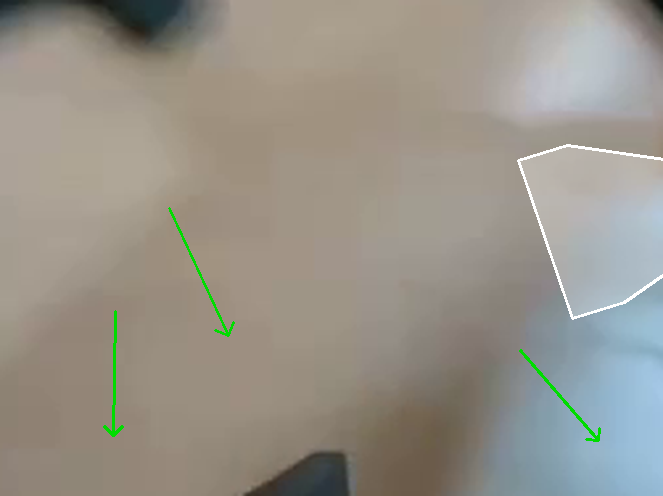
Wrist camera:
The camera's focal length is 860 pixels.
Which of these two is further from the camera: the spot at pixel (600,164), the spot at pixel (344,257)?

the spot at pixel (600,164)

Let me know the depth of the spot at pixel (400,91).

251 mm

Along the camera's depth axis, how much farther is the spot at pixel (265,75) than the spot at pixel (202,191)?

31 mm

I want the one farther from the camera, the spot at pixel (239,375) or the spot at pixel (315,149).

the spot at pixel (315,149)

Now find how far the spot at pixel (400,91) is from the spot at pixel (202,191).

82 mm

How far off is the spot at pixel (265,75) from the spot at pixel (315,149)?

22 mm

